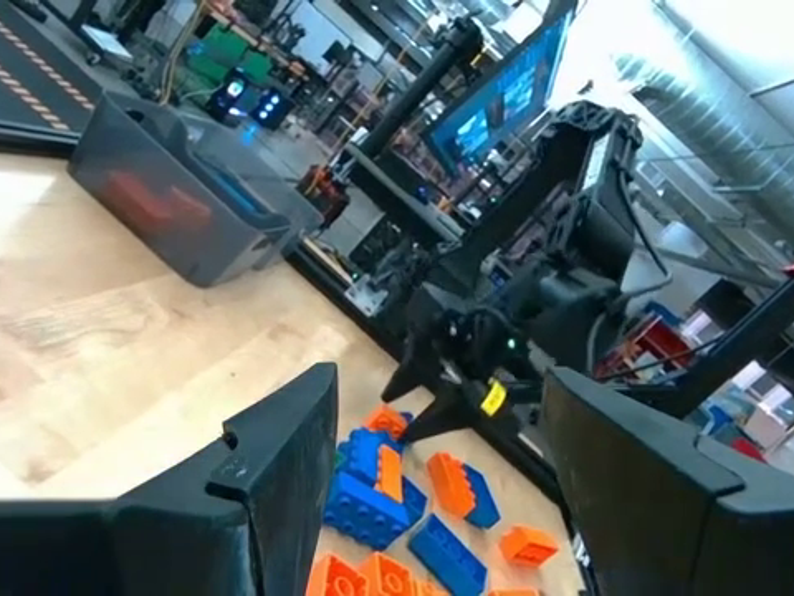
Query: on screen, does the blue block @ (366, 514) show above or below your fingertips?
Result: below
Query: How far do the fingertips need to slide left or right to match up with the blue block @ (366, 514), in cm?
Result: left: 2.5
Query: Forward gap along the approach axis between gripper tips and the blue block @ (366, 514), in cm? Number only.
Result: 20.9
